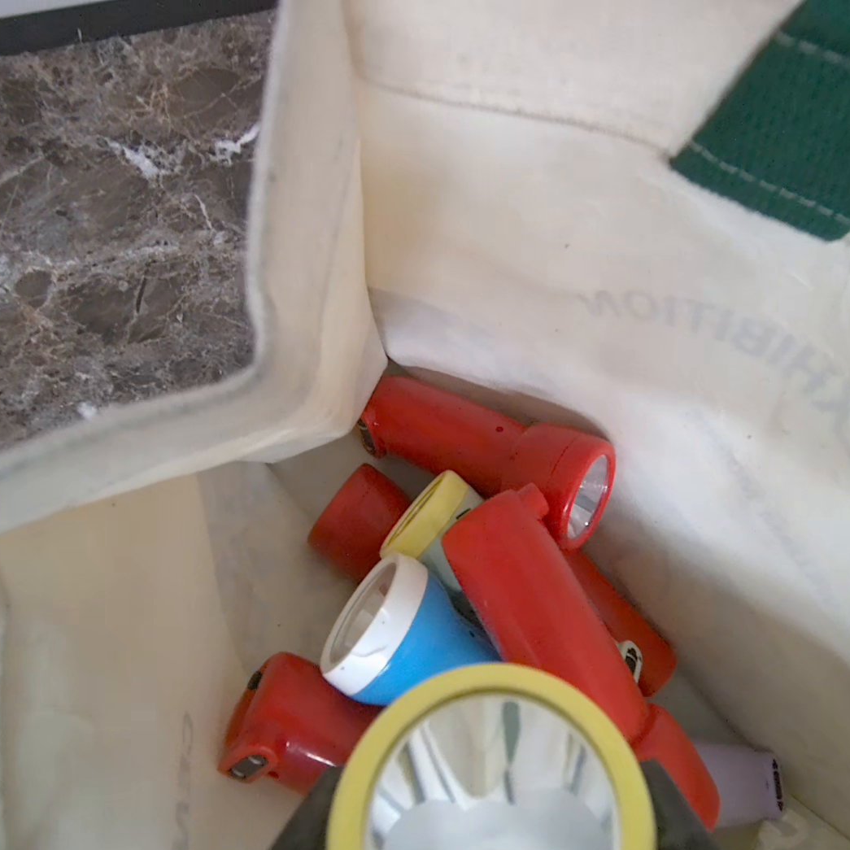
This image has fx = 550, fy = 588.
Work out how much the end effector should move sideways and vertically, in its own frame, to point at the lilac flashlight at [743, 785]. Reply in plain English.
Go 12.1 cm right and 15.2 cm down.
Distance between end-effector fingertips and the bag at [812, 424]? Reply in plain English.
11.6 cm in a straight line.
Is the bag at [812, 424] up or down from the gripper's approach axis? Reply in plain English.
The gripper should go up.
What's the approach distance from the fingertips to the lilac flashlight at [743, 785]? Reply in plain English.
11.5 cm forward.
